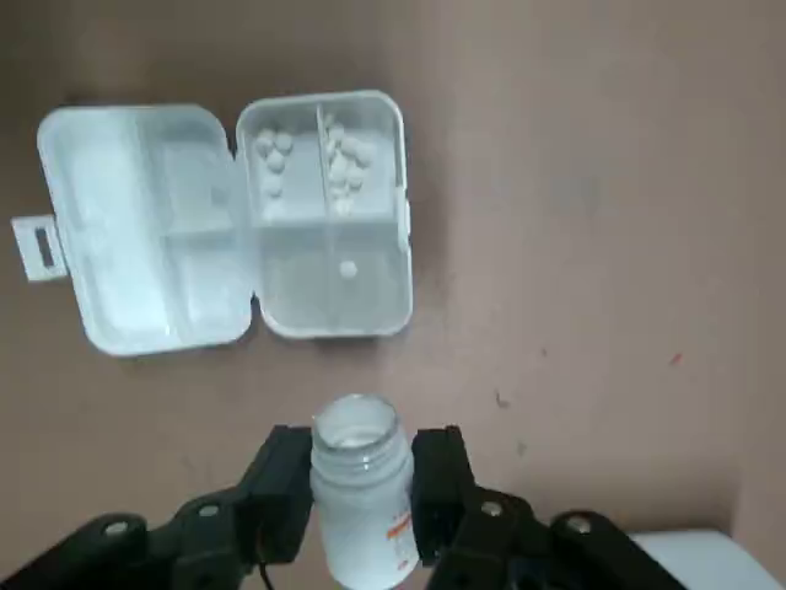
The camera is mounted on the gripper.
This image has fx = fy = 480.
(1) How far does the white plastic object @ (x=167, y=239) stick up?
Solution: 2.7 cm
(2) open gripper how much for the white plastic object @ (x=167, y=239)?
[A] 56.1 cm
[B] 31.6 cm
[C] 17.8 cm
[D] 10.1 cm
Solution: [D]
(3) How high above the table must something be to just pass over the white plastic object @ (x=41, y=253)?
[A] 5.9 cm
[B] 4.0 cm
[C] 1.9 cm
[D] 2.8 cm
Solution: [B]
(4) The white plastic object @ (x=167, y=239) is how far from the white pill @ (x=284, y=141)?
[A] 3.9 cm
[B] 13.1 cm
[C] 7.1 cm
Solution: [C]
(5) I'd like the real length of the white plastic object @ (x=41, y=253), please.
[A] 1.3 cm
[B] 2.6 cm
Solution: [B]
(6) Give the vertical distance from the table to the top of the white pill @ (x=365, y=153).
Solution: 1.7 cm
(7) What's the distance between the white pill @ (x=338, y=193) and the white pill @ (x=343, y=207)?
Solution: 0.7 cm
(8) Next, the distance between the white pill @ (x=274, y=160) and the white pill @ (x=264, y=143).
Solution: 0.8 cm
